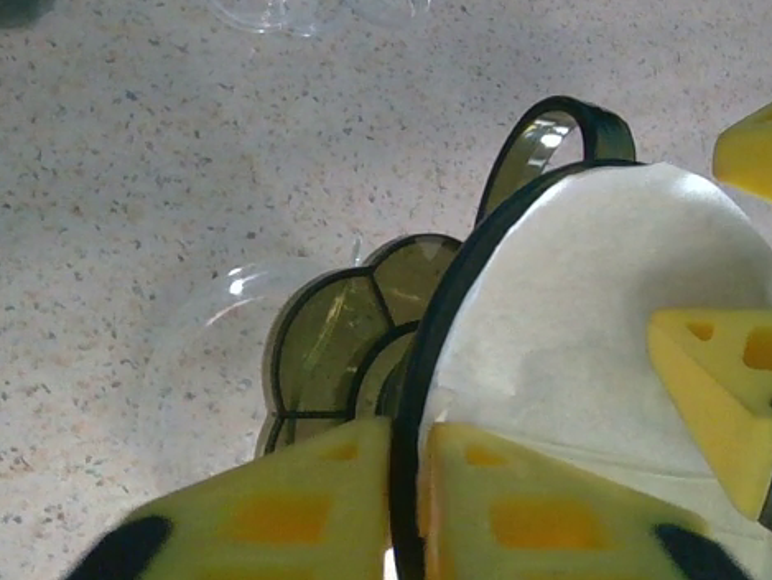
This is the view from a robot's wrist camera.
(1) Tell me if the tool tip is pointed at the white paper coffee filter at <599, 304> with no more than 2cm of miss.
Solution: No
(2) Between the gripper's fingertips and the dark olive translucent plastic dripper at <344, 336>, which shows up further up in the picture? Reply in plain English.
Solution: The dark olive translucent plastic dripper at <344, 336> is further up in the picture.
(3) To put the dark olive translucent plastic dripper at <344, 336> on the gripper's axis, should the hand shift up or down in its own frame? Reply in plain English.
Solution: In the tool frame, the vertical direction toward the dark olive translucent plastic dripper at <344, 336> is down.
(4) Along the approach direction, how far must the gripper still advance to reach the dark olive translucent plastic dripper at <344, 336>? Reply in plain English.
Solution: The along-axis distance from the fingertips to the dark olive translucent plastic dripper at <344, 336> works out to 6cm.
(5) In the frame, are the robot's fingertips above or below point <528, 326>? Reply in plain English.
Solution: The robot's fingertips appear below point <528, 326> in the frame.
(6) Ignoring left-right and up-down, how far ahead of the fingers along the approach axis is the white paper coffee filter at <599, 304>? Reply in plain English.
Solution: Looking down the gripper's axis, the fingertips are behind the white paper coffee filter at <599, 304> by 4cm.
